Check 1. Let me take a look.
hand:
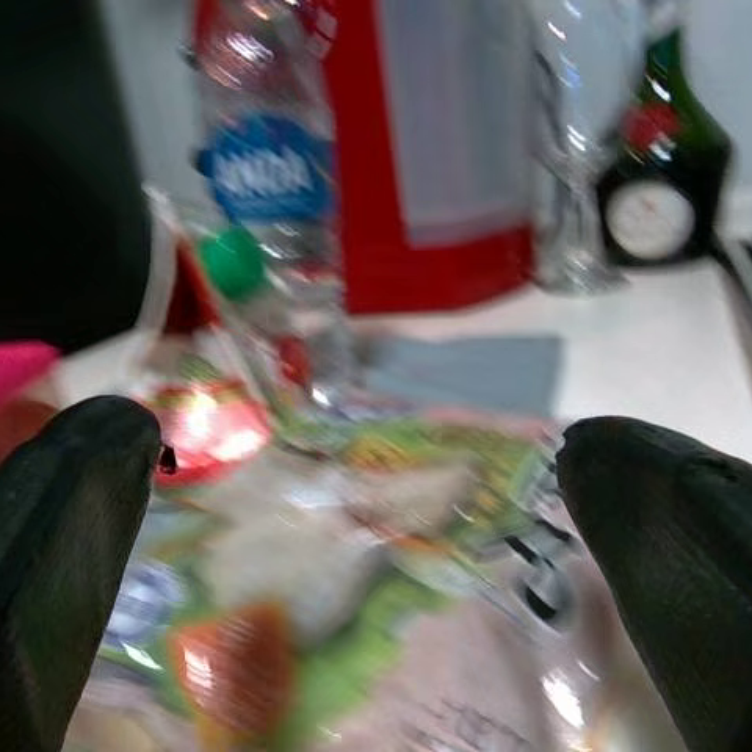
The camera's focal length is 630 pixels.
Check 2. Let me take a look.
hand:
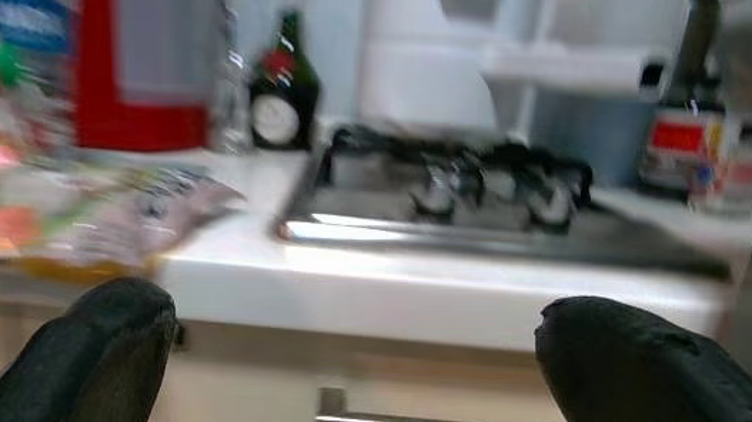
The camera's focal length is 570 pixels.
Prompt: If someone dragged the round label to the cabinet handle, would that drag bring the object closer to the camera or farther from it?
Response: Closer

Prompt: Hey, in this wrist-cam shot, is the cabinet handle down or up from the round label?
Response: Down

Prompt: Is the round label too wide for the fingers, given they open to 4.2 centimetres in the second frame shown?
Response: Yes

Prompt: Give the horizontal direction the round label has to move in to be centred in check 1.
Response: Left

